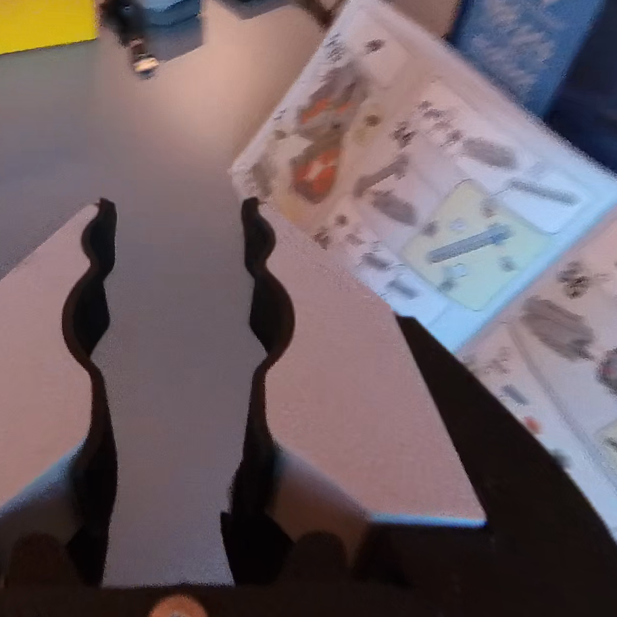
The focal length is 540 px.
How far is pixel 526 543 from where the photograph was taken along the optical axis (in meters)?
0.071

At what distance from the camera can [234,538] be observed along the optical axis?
22.0 centimetres

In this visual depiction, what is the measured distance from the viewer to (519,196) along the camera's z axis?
198 millimetres

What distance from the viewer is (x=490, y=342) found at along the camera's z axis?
0.226m

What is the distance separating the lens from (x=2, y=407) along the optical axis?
0.071 meters

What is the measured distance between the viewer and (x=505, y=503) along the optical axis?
75 millimetres

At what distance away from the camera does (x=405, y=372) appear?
3.52 inches

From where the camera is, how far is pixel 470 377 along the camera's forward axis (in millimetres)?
91
